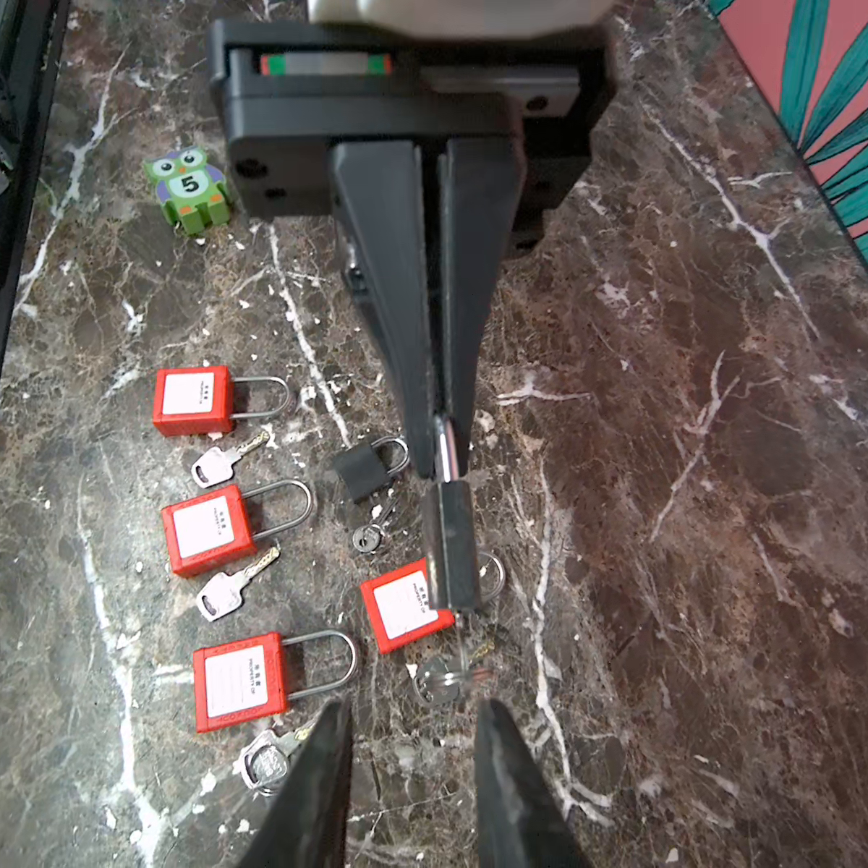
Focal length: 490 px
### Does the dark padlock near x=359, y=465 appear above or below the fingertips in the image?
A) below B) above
B) above

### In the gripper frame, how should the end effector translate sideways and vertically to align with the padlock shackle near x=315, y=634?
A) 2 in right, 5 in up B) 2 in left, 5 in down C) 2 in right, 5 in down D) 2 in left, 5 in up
B) 2 in left, 5 in down

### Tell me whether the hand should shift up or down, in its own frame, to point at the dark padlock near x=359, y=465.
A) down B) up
A) down

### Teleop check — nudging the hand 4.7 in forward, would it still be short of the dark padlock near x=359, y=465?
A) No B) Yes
B) Yes

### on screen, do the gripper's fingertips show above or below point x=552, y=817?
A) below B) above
B) above

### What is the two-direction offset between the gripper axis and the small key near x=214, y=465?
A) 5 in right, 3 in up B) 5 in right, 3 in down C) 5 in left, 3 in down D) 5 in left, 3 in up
C) 5 in left, 3 in down

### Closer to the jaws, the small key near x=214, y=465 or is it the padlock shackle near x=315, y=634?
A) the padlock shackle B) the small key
A) the padlock shackle

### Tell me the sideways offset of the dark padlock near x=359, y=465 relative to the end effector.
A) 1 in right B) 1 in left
B) 1 in left

